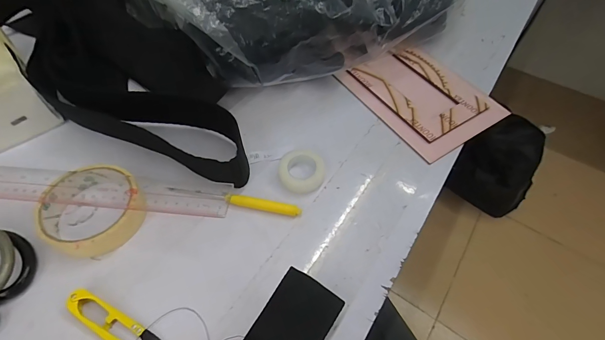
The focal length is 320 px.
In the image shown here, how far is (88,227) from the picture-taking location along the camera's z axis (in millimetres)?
312

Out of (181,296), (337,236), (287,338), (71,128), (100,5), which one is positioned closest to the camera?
(287,338)

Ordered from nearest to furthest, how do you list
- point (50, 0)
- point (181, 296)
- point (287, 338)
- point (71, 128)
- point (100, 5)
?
point (287, 338), point (181, 296), point (71, 128), point (50, 0), point (100, 5)

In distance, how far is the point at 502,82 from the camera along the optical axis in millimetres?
2131

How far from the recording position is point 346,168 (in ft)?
1.172

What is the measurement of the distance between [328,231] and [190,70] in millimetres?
263

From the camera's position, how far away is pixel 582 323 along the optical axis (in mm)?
1151

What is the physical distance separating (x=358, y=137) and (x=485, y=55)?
268 millimetres

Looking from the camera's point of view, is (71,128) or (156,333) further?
(71,128)

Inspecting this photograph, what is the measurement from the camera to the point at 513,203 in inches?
46.90

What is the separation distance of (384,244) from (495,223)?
3.818 ft

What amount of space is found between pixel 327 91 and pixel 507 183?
0.984 m

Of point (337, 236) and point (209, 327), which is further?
point (337, 236)

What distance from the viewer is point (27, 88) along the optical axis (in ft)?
1.111

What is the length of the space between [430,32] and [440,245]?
952 millimetres

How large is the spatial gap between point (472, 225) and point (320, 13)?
117.8 cm

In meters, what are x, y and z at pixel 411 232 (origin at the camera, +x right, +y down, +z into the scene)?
(0.108, 0.062, 0.316)

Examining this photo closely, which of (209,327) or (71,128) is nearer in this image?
(209,327)

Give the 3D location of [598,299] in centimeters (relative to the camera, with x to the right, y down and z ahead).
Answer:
(108.5, 47.6, 117.1)

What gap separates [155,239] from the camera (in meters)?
0.300

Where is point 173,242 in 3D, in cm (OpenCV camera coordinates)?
(-12.1, 6.8, 29.9)

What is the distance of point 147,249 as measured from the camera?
29.6cm

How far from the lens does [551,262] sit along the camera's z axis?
1231mm
